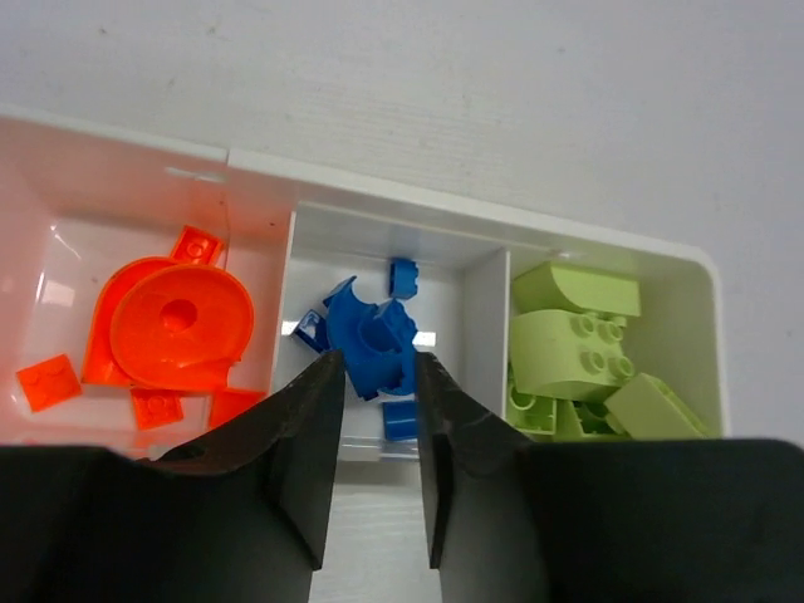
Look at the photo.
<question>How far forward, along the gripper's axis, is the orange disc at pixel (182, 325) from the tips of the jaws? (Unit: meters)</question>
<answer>0.024 meters in the pointing direction.</answer>
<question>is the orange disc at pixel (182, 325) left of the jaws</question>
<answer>Yes.</answer>
